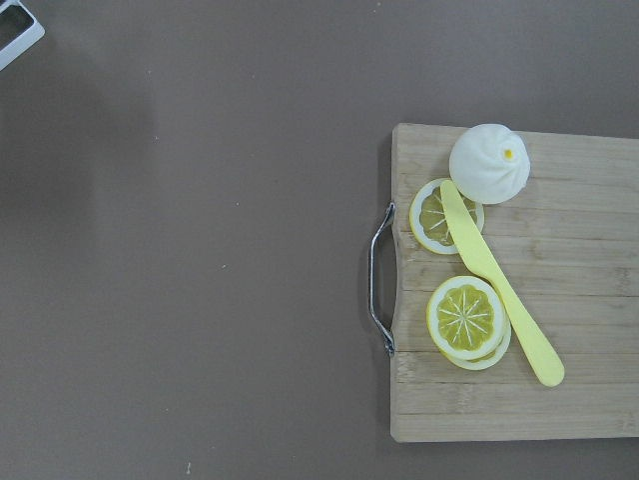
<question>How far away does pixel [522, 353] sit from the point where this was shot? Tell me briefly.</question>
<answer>About 348mm.</answer>
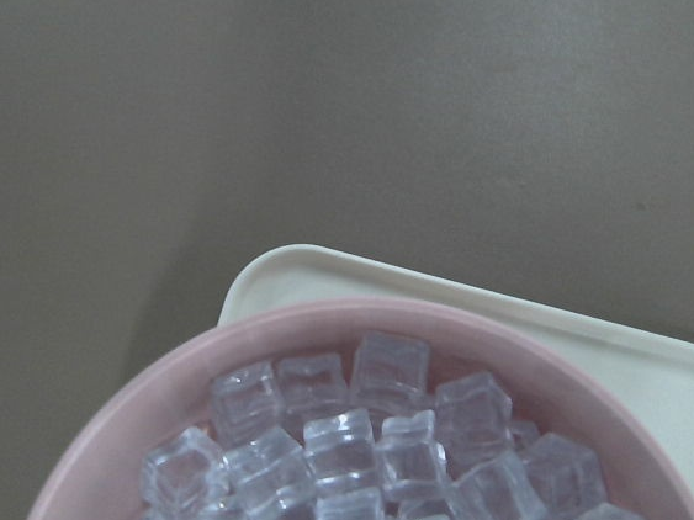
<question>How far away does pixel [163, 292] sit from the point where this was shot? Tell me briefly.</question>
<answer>About 269mm.</answer>
